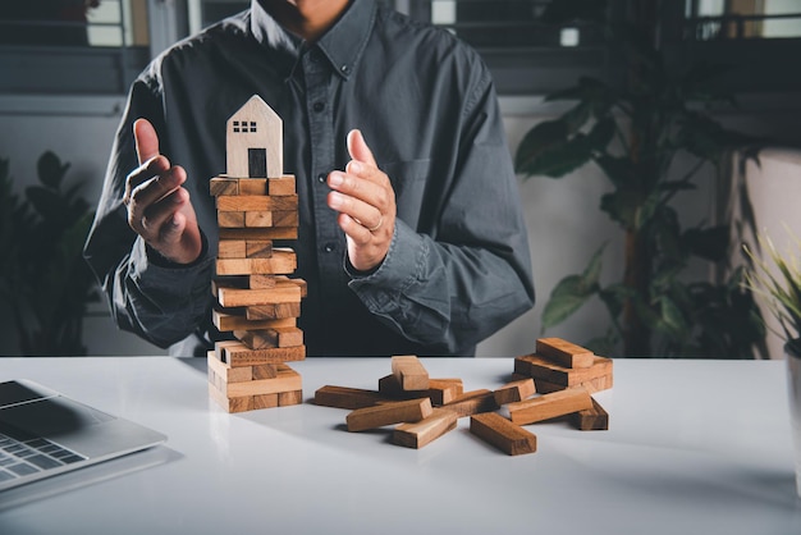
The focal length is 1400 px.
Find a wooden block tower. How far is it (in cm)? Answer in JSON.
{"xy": [256, 268], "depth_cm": 119.2}
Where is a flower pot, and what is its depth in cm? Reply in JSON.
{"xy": [795, 399], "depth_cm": 104.0}
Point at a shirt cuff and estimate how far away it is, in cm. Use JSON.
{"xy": [392, 270], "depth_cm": 133.0}
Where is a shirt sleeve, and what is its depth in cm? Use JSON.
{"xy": [461, 248], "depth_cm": 159.1}
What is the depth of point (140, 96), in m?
1.674
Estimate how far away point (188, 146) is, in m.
1.663
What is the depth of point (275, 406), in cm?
121.2
